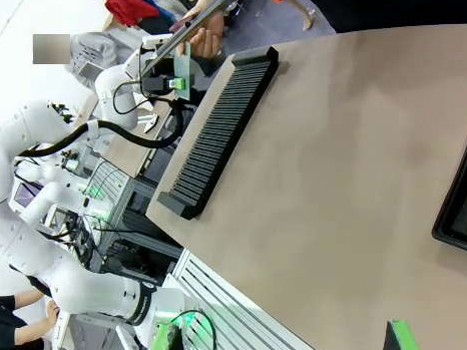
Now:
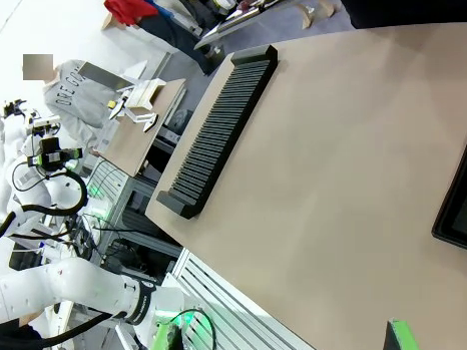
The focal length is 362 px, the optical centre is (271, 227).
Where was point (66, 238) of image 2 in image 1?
[67, 238]
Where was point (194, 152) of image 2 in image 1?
[195, 154]
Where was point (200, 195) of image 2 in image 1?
[201, 196]
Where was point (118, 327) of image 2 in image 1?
[119, 327]
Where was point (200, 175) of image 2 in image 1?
[201, 176]
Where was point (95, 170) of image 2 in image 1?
[96, 171]
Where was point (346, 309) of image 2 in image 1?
[346, 310]
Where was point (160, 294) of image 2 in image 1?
[161, 295]
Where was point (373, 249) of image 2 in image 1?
[373, 250]
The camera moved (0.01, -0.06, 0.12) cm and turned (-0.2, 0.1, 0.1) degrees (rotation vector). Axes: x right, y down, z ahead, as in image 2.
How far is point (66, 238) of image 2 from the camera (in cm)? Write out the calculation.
Match in image 1: (67, 238)
Lens distortion: too large to triangulate
Estimated depth ≈ 231.2 cm
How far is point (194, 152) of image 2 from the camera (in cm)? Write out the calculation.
Match in image 1: (195, 154)
Lens distortion: small
Without the rotation = (195, 154) rotated by (0.2, -0.1, -0.1) degrees = (194, 153)
Parallax in y = 153 - 152 = 1 px, too small to triangulate
Estimated depth ≈ 94.4 cm
